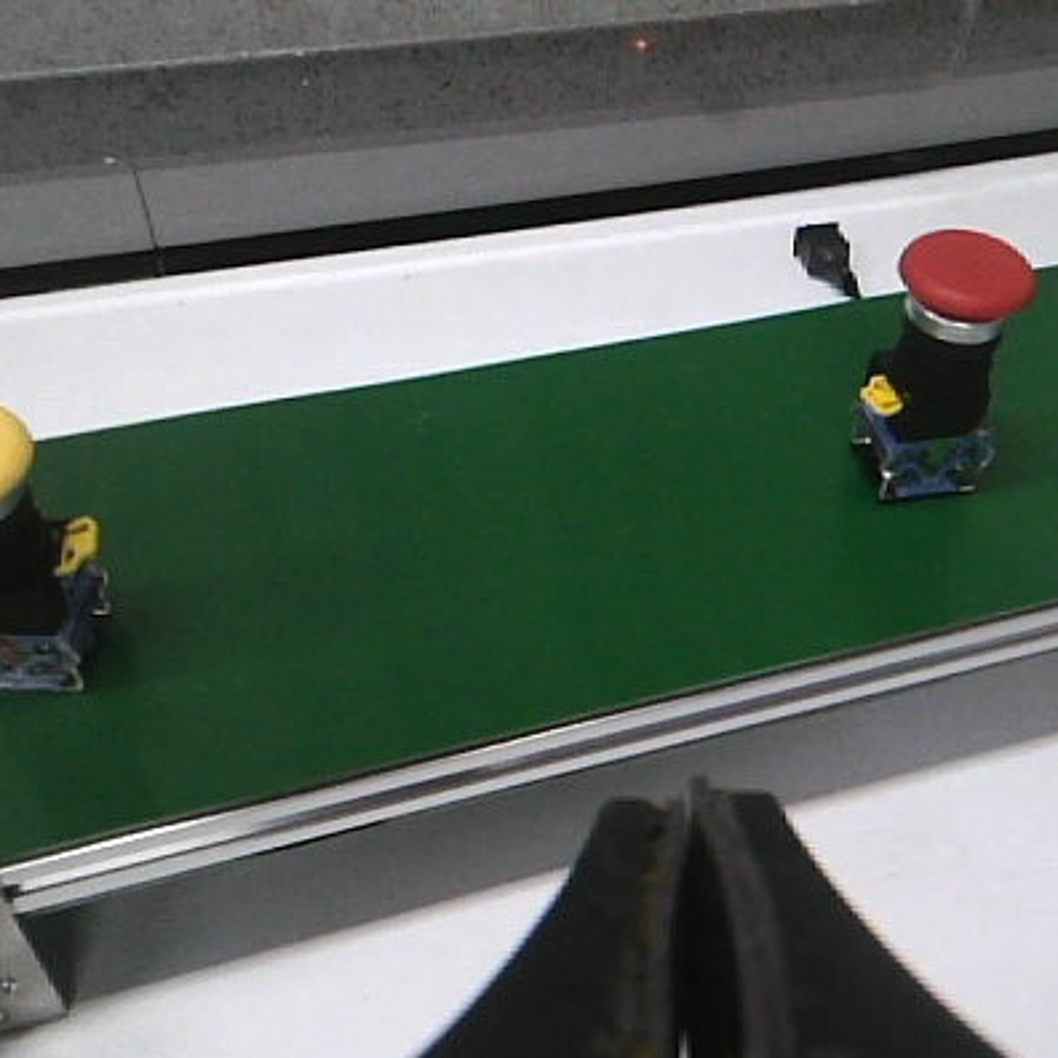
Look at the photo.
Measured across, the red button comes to 3.7 centimetres.
